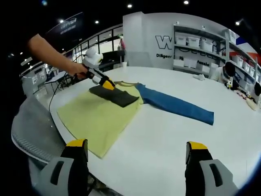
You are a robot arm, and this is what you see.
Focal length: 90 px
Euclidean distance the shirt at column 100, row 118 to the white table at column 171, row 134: 22 cm
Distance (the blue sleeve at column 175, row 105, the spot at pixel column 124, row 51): 276 cm
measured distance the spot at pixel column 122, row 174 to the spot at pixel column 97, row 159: 7 cm
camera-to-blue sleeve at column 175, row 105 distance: 31 cm
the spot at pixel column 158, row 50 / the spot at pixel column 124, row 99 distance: 264 cm
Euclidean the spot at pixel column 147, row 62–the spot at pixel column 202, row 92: 120 cm
